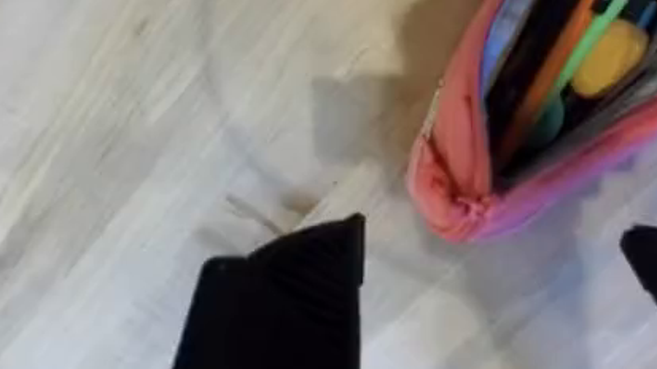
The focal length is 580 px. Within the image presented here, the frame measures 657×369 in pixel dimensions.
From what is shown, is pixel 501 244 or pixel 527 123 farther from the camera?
pixel 501 244

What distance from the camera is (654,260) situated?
0.569 feet

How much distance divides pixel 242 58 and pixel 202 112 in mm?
42

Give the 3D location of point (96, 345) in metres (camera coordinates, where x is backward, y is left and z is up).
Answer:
(-0.419, 0.164, -0.115)

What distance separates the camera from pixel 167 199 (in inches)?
14.89

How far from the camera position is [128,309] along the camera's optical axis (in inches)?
15.99

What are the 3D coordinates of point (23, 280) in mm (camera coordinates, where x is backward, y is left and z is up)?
(-410, 209, -66)

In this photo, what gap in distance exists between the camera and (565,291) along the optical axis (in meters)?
0.363

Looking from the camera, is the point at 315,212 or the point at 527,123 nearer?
the point at 527,123

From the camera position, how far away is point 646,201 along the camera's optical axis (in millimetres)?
340

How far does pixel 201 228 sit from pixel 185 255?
0.023m

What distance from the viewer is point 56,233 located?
395 millimetres

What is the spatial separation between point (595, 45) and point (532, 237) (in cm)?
12.5

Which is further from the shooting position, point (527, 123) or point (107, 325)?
point (107, 325)

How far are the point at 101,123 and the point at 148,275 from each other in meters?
0.105

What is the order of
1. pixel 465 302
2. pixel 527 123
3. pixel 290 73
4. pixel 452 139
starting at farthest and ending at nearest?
pixel 465 302
pixel 290 73
pixel 527 123
pixel 452 139

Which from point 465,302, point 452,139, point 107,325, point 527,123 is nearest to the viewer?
point 452,139

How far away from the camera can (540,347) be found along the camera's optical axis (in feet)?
1.237

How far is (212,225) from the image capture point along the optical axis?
14.94 inches

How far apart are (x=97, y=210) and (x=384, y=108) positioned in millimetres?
198

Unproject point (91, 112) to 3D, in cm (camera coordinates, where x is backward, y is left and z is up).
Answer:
(-36.7, 14.5, 4.4)

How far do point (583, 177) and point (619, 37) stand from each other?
0.255 feet

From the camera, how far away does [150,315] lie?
406 millimetres
